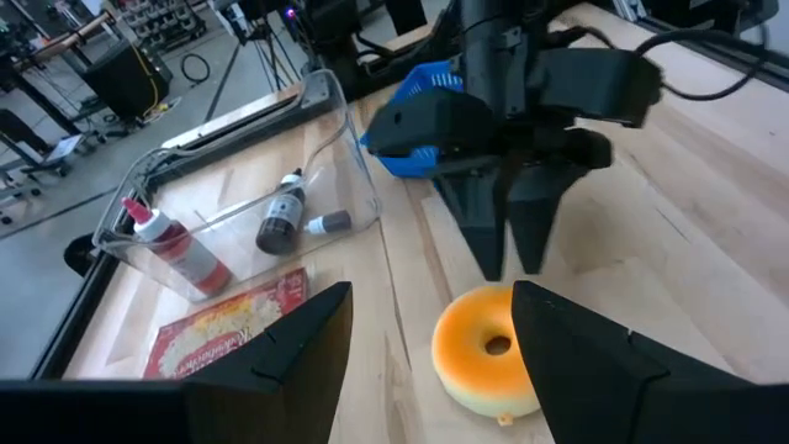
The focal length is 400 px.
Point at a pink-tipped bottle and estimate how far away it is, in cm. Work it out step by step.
Location: (185, 253)
Endpoints: (124, 198), (221, 289)
Size in the image = √((221 - 124)² + (289 - 198)²) = 133 px
Real size ≈ 11.8 cm
Distance = focal length · real size / size in the image = 400 · 11.8 / 133 = 35.5 cm
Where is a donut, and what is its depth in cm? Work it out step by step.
Location: (477, 361)
Endpoints: (465, 294), (493, 417)
Size in the image = √((493 - 465)² + (417 - 294)²) = 126 px
Real size ≈ 7.6 cm
Distance = focal length · real size / size in the image = 400 · 7.6 / 126 = 24.1 cm
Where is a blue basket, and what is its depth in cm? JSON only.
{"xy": [428, 75], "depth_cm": 47.5}
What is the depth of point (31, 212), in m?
3.301
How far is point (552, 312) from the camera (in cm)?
8.4
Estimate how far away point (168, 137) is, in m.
3.371
